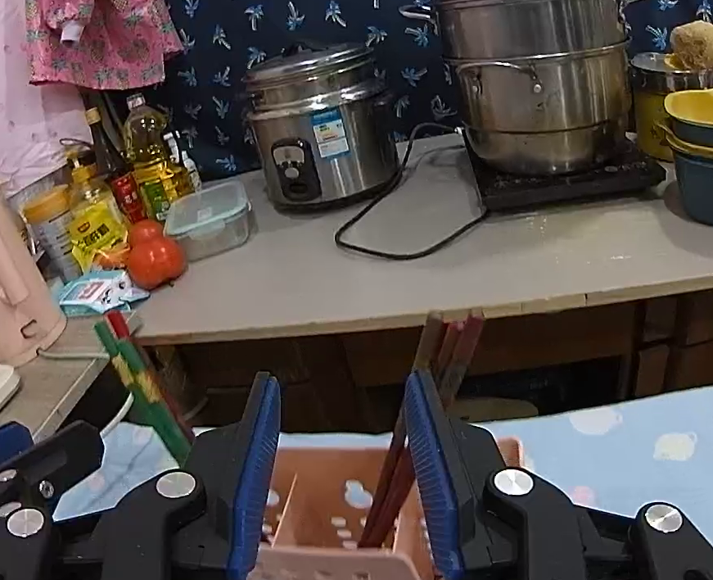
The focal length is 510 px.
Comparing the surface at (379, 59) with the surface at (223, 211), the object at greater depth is the surface at (379, 59).
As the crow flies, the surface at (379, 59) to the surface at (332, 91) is 275 millimeters.
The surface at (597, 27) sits 549 millimeters from the camera.
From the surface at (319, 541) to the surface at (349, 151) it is 637 millimeters.
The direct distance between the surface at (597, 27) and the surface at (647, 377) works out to 534 millimeters.
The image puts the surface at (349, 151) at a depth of 802 millimeters.
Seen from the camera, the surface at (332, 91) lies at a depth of 766 millimeters.
